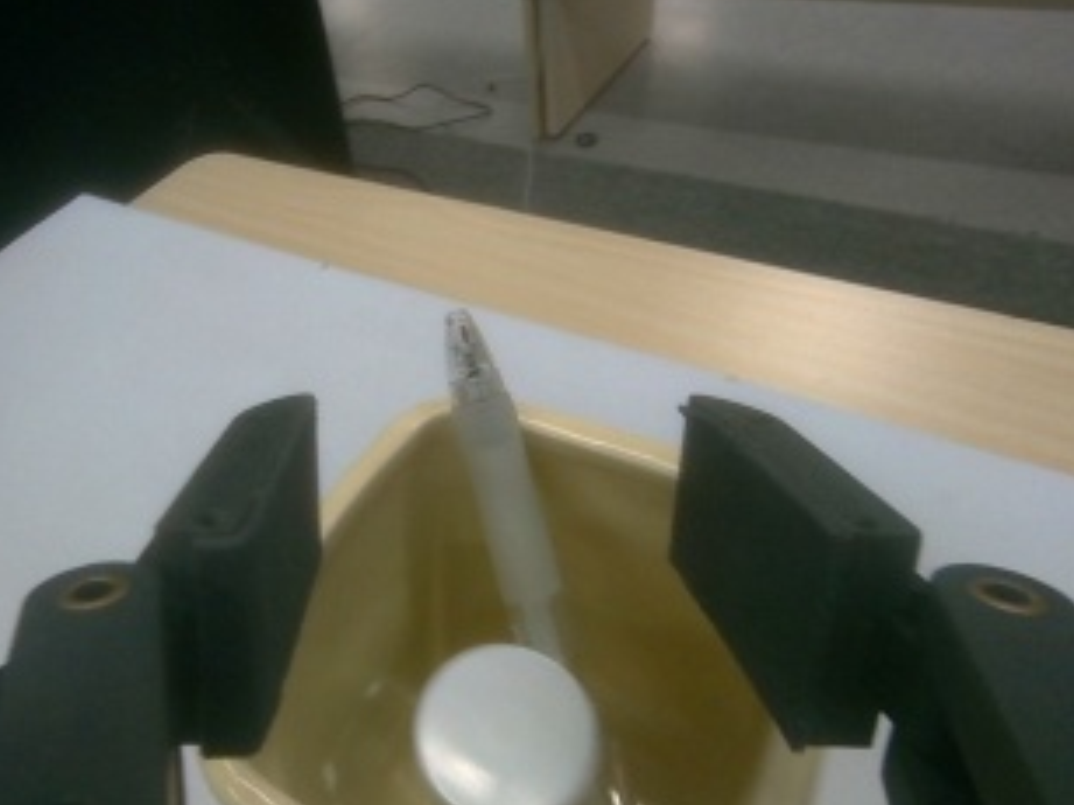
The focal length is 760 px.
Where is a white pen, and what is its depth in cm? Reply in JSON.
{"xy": [512, 519], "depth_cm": 14.9}
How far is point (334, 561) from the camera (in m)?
0.136
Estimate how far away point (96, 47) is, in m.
0.952
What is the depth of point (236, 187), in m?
0.484
